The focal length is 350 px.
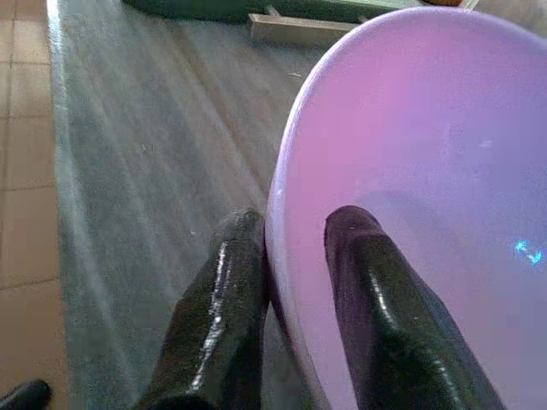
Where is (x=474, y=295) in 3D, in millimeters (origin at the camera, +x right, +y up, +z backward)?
(86, -40, -146)

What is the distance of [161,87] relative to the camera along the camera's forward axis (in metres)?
0.179

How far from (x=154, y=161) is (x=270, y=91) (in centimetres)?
8.6

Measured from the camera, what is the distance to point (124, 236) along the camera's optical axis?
0.413 ft

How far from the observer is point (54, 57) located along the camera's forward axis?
0.173 m

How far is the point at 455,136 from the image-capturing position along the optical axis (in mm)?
143

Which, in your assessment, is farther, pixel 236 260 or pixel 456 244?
pixel 456 244

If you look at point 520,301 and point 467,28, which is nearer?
point 467,28

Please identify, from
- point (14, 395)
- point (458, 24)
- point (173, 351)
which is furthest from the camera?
point (14, 395)

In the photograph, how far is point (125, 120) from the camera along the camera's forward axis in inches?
6.27

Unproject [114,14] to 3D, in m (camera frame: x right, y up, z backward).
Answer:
(-0.095, 0.111, -0.207)

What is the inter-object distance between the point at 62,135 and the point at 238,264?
118mm

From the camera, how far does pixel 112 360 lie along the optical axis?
10.2 centimetres

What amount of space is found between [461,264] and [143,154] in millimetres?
146

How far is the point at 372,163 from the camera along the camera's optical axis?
137 mm

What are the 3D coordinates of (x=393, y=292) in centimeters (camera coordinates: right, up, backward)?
(2.2, -1.7, -6.2)

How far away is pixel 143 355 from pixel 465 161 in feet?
0.473

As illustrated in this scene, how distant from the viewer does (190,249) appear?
5.09 inches

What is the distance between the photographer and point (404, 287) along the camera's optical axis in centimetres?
6.3

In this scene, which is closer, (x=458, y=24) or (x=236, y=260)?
(x=236, y=260)

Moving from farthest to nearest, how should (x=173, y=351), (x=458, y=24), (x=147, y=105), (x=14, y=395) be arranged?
(x=14, y=395) → (x=147, y=105) → (x=458, y=24) → (x=173, y=351)

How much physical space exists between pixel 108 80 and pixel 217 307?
0.154m

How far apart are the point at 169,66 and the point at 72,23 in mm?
60
